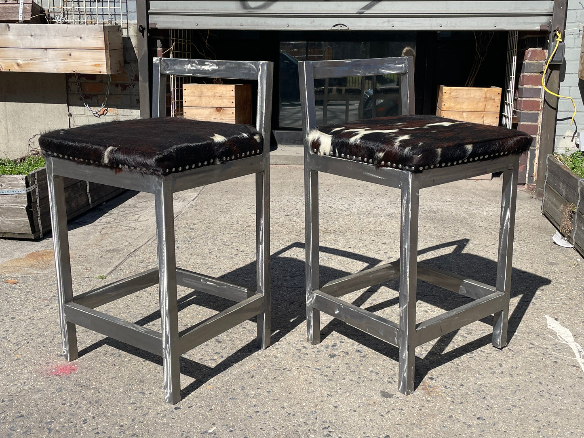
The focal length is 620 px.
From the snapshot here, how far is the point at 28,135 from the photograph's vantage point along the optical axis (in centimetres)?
648

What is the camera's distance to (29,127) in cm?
647

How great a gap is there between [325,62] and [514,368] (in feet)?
4.58

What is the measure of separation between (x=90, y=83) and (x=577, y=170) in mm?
4556

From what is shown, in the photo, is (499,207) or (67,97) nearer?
(499,207)

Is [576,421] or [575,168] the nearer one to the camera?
[576,421]

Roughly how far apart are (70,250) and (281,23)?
2801mm

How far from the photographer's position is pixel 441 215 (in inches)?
175

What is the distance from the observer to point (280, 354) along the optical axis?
8.30ft

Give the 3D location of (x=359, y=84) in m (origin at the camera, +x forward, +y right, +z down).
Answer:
(6.60, 0.72, -1.44)

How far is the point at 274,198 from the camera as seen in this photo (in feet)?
16.1

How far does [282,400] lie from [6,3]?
5.13 meters

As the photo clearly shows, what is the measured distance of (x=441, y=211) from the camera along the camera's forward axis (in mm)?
4555

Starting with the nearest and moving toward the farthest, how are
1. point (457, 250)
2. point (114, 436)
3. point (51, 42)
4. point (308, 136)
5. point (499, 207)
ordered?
point (114, 436) < point (308, 136) < point (457, 250) < point (499, 207) < point (51, 42)

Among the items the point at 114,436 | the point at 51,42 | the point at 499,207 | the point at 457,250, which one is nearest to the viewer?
the point at 114,436

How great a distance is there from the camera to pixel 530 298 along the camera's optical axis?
10.0 ft

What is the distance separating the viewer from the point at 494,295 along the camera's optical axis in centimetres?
247

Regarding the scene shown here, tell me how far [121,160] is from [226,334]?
3.43 feet

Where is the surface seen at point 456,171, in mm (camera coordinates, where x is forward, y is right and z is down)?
(2115, 561, -161)

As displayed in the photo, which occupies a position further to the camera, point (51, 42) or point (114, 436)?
point (51, 42)

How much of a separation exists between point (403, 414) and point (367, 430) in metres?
0.16

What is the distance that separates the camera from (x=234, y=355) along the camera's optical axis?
253cm

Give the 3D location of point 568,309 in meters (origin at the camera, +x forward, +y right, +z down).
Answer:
(2.93, 1.30, 0.43)
